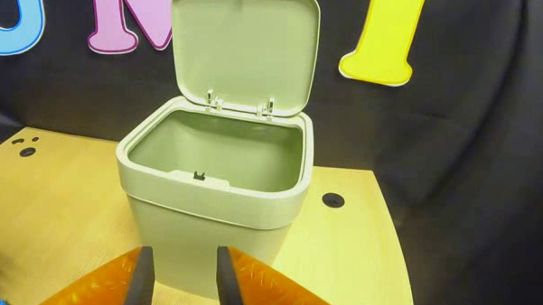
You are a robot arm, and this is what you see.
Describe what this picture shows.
A small pale green bin with its lid open stands on a light wooden table in front of a dark cloth with colourful letters, with gripper fingers at the bottom edge.
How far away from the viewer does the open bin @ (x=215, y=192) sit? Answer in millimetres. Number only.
241
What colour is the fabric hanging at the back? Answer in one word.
Black
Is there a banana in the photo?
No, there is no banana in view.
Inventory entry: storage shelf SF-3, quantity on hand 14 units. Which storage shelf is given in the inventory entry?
The storage shelf is SF-3.
